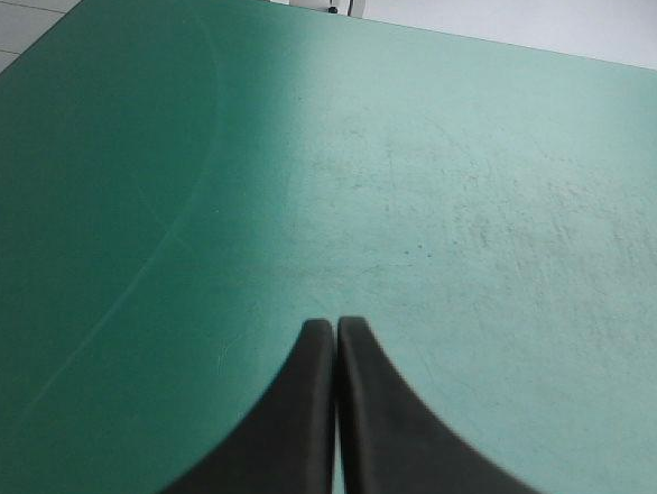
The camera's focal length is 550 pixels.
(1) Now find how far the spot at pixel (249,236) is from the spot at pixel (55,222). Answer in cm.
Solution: 12.0 centimetres
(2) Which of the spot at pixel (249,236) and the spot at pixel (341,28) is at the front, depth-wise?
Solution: The spot at pixel (249,236)
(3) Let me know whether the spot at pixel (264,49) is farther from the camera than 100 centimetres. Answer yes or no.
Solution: No
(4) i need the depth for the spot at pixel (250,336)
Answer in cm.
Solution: 30.9 centimetres
